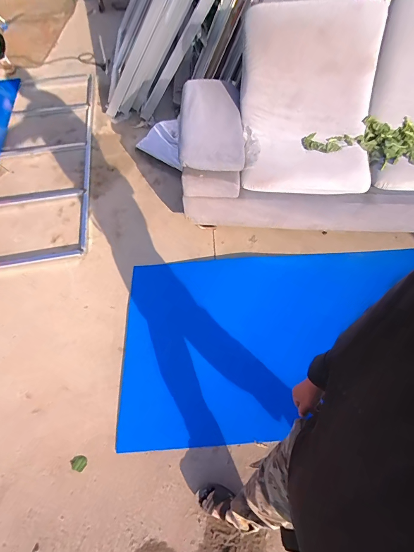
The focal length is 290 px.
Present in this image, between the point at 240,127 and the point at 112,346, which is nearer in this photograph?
the point at 112,346

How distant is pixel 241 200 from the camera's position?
161.7 cm

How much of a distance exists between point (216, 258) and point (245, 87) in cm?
96.1

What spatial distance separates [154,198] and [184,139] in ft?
1.771

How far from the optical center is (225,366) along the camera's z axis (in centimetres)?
140.9

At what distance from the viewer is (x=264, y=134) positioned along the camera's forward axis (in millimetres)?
1654

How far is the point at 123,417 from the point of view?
1.335 metres

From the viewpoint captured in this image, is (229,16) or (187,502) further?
(229,16)

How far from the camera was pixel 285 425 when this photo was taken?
122.4 cm

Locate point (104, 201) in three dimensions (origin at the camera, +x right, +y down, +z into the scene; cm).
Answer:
(-70.3, -50.5, 210.8)

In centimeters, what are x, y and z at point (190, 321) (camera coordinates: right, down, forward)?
(-8.3, 25.3, 155.5)

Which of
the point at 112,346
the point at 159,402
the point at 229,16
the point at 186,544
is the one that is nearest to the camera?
the point at 186,544

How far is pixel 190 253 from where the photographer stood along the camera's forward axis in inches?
71.69

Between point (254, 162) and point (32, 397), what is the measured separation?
1612 mm

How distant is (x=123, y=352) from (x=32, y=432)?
50.5cm

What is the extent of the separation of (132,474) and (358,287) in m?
1.541

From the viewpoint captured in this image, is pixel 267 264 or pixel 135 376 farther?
pixel 267 264

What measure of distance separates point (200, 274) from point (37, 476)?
3.987 feet

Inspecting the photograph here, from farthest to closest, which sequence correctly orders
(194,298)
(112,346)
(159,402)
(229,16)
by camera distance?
1. (229,16)
2. (194,298)
3. (112,346)
4. (159,402)

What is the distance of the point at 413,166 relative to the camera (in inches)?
54.84

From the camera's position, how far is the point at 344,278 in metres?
1.719

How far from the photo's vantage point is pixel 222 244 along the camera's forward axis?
1854 millimetres

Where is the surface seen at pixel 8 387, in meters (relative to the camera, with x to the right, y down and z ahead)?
(-0.950, 0.545, 1.424)
